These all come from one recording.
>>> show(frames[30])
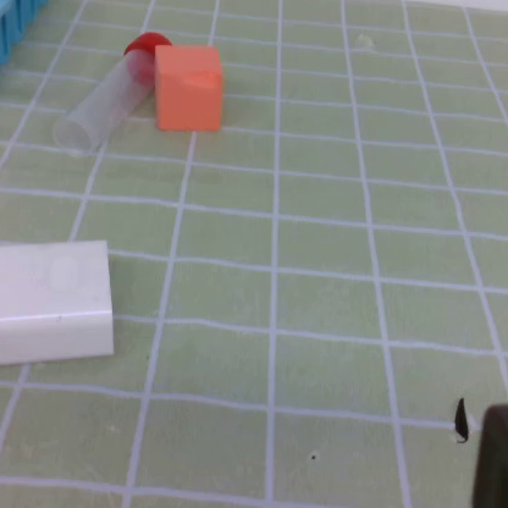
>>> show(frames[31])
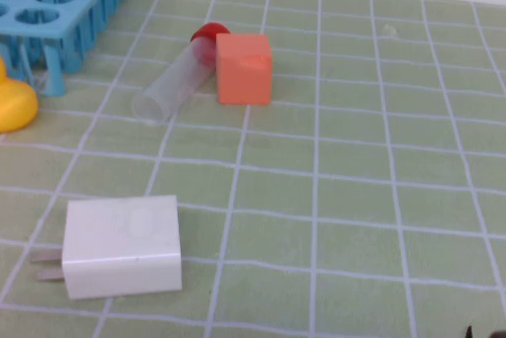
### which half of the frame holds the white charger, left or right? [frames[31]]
left

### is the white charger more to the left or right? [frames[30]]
left

